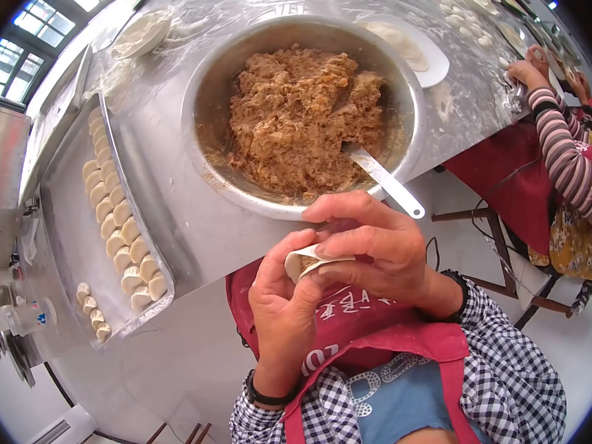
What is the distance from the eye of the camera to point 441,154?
0.291m

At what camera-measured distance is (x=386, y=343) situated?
163 mm

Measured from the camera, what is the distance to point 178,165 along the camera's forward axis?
0.313 m

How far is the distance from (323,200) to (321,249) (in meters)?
0.036

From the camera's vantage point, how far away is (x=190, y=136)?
225 mm

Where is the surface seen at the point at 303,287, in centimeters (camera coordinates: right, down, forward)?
(0.6, 5.3, 17.7)

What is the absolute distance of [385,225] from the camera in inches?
6.34

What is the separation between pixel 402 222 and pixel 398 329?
101 millimetres

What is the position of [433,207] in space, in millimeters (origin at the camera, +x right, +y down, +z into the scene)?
(583, -66, 839)

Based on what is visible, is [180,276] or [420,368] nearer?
[420,368]

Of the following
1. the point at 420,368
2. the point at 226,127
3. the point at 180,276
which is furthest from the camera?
the point at 180,276

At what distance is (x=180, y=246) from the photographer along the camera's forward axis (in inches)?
12.30

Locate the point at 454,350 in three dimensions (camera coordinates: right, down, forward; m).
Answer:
(0.151, 0.120, 0.150)

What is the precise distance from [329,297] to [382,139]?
0.754 feet

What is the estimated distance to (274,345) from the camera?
0.549 ft

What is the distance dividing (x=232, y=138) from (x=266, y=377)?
295 mm

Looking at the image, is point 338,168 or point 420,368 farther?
point 338,168

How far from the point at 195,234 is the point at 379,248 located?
0.264 meters

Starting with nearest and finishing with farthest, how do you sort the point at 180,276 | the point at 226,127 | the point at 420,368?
the point at 420,368 → the point at 226,127 → the point at 180,276

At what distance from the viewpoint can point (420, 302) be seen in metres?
0.181

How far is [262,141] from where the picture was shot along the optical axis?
0.780 ft

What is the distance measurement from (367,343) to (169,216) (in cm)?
31.8
